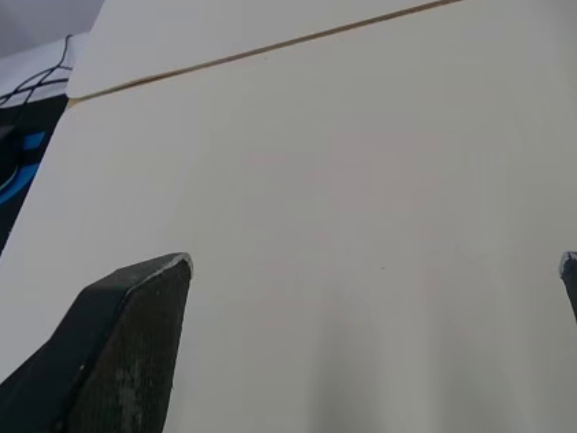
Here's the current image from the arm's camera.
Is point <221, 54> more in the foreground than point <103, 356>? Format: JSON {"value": false}
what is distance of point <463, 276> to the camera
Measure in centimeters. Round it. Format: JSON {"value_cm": 17}
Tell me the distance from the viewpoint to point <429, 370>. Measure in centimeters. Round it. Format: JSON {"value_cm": 15}
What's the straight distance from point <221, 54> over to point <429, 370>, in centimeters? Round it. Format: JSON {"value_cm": 21}
